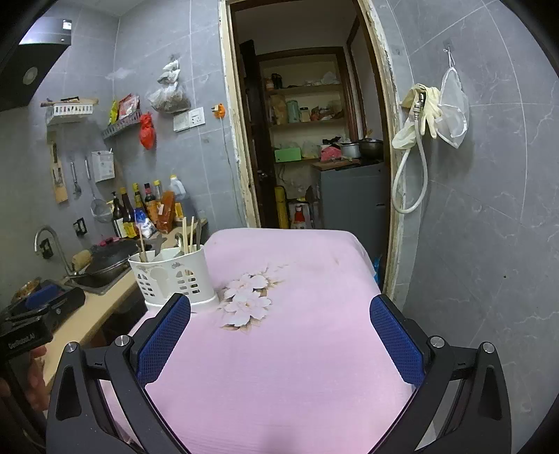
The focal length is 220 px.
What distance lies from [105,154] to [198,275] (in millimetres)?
983

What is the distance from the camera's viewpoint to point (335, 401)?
200mm

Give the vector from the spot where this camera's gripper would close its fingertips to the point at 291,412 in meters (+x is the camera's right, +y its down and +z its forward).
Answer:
(0.016, 0.182, 0.066)

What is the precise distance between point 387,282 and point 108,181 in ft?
5.495

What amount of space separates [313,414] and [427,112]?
2.779 feet

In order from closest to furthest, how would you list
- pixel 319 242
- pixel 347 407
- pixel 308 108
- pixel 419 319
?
pixel 347 407 → pixel 319 242 → pixel 419 319 → pixel 308 108

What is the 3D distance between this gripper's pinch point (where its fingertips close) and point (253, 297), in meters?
0.323

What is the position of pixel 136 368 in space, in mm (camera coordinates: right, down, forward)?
(-51, 49, 54)

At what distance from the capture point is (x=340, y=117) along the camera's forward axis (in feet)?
6.190

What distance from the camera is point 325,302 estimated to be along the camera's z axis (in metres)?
0.385

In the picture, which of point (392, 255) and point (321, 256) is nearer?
point (321, 256)

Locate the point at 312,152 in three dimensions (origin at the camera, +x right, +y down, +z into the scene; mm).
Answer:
(360, -821, 2046)

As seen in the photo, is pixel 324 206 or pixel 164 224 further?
pixel 324 206

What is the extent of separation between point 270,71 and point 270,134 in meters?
0.744

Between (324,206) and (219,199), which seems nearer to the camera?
(219,199)

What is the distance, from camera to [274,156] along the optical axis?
197.7 centimetres

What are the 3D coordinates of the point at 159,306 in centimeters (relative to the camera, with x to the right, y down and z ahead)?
(-25.4, 15.7, 39.6)

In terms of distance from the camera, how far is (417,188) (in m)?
0.834

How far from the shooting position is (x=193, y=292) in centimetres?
39.8

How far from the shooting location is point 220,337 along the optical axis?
33.3cm

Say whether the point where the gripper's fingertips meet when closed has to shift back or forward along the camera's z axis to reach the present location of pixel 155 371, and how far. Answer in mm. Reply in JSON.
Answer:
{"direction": "back", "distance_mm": 65}

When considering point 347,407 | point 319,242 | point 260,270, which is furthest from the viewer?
point 319,242

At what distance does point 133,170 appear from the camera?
98.4 centimetres

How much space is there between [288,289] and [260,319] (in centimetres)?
9.8

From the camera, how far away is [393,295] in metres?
1.090

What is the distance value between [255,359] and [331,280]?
23.5 cm

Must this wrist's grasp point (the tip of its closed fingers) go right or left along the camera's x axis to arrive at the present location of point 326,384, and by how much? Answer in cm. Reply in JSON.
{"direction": "right", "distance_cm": 6.4}
